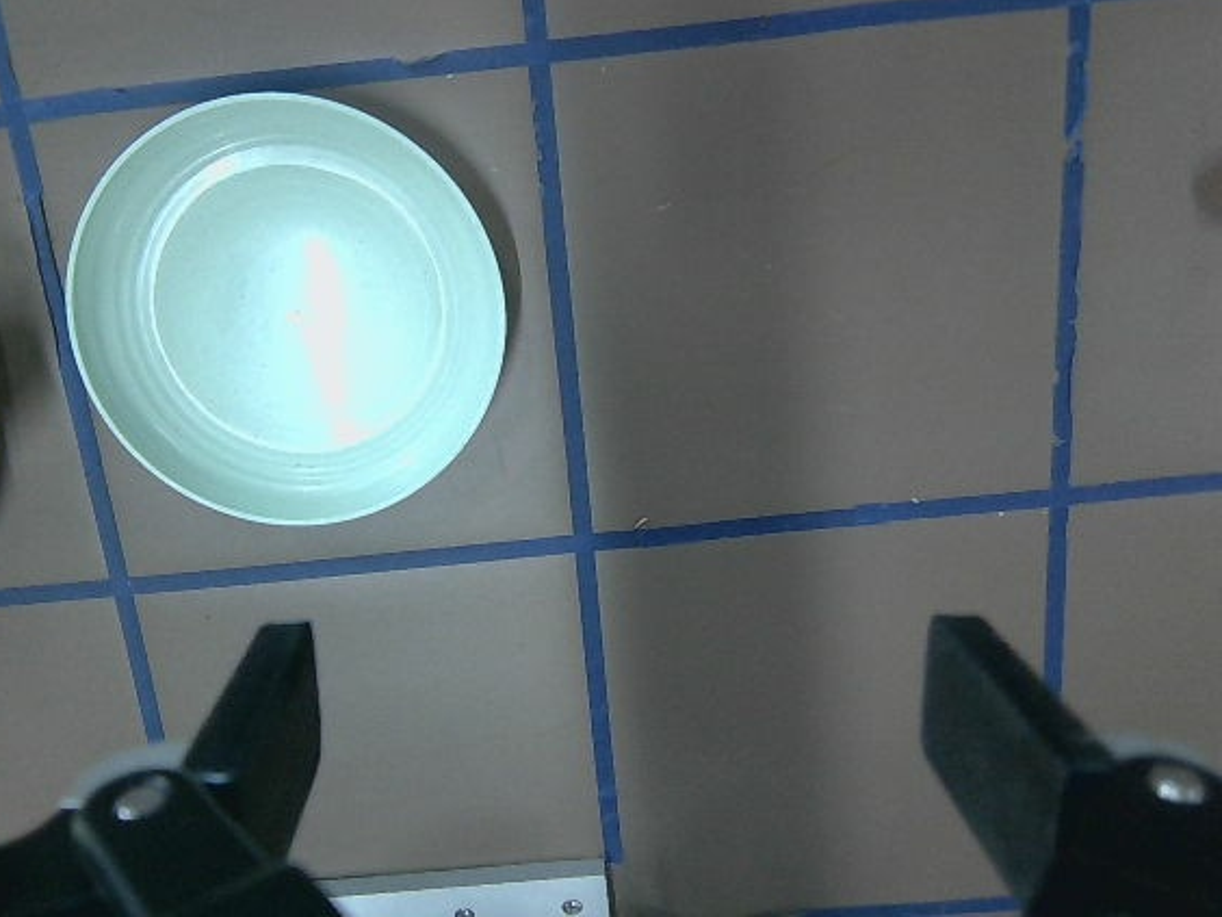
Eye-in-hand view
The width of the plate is 196 mm.
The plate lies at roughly 471 mm from the camera.
